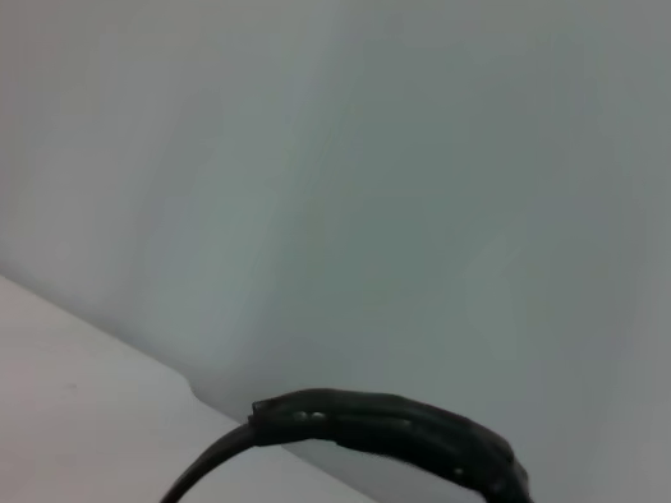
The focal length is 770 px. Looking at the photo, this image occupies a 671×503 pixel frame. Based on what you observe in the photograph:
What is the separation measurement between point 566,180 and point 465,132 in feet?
0.256

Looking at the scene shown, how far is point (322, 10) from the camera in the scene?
0.587 meters

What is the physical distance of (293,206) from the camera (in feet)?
1.975

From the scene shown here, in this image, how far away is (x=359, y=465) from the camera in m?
0.548

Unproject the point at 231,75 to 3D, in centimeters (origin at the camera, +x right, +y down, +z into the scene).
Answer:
(-8.4, -14.3, 63.9)

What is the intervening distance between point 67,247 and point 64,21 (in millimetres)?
216

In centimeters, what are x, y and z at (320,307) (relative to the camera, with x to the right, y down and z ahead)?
(-1.2, 4.2, 58.5)

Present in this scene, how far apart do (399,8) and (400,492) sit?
339mm

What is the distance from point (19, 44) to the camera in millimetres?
802

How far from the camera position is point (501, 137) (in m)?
0.504

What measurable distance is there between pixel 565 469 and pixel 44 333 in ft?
1.438

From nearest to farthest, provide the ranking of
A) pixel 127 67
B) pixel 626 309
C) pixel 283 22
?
pixel 626 309
pixel 283 22
pixel 127 67

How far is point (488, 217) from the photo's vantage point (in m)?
0.509

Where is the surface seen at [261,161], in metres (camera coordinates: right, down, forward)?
(-0.059, -0.072, 0.620)

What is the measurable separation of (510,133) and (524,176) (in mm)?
30

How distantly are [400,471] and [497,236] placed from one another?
0.176m

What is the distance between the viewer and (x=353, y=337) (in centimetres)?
56.8

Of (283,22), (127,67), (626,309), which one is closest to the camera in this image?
(626,309)

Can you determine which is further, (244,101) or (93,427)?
(244,101)

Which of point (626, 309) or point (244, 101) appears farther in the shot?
point (244, 101)

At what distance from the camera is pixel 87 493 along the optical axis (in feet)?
1.398

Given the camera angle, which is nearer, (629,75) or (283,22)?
(629,75)

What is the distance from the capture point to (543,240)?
1.599 ft
